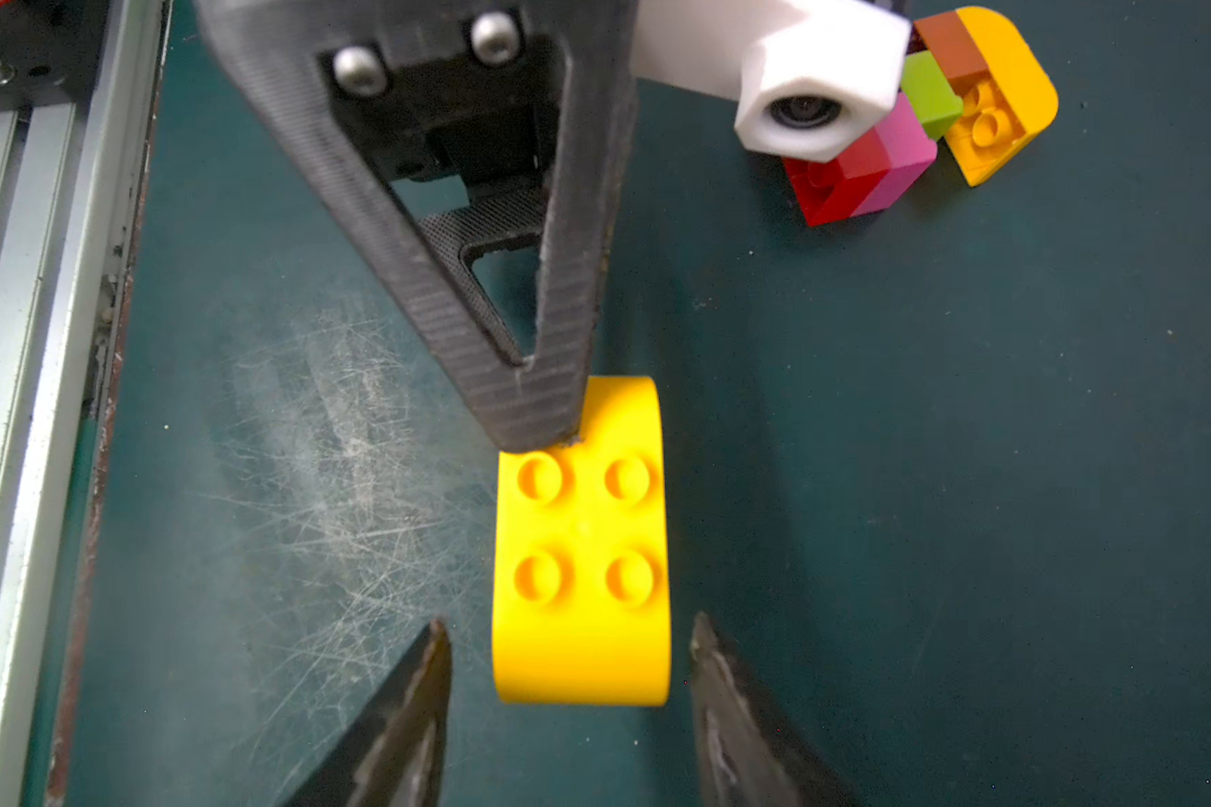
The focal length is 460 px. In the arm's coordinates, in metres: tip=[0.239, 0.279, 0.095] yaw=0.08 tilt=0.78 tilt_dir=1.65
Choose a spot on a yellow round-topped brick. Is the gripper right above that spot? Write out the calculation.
Yellow round-topped brick: at (580, 545)
Where the gripper would land: (558, 652)
Gap right in the image ≈ 0.005 m
Gap up in the image ≈ 0.020 m
Image right, in the arm's axes = (cos(yaw), sin(yaw)) = (cos(0.08), sin(0.08)) = (0.997, 0.080)
Image up, in the arm's axes = (-sin(yaw), cos(yaw)) = (-0.080, 0.997)
Move = gap right · image right + gap up · image up = 0.005 · (0.997, 0.080) + 0.020 · (-0.080, 0.997) = (0.003, 0.020) m
Target = tip + move = (0.239, 0.279) + (0.003, 0.020) = (0.242, 0.299) m
Distance to move = √(0.003² + 0.020²) = 0.02022 m
Lined up (within 0.02 m)? 0.02022 ≥ 0.02, so no
